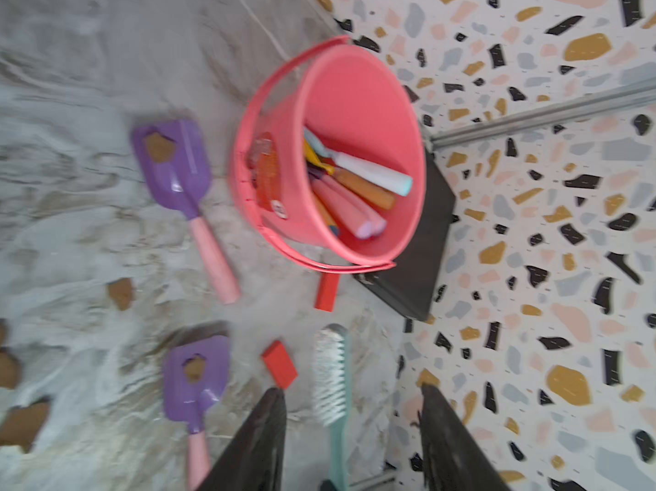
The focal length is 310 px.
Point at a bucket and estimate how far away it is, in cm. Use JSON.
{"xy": [351, 104], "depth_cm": 38.9}
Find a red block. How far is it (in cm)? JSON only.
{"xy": [275, 356], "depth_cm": 42.6}
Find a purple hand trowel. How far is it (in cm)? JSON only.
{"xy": [195, 363], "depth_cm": 34.5}
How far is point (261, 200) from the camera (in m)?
0.332
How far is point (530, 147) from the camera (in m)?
0.683
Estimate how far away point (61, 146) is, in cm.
28.0
